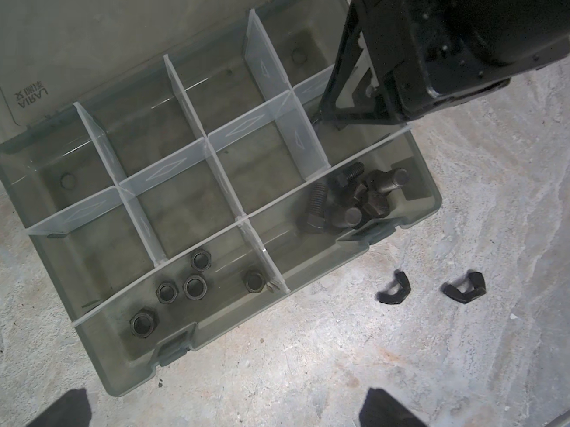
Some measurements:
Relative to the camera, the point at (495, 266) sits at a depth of 32.5 centimeters.
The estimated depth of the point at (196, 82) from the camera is 26.1 centimeters.
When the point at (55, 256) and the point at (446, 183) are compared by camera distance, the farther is the point at (446, 183).
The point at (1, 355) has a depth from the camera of 20.7 centimeters.
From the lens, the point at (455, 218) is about 31.9 centimeters away.
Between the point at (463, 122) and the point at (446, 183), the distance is 5.8 centimeters.
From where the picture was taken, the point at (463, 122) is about 32.7 centimeters away.
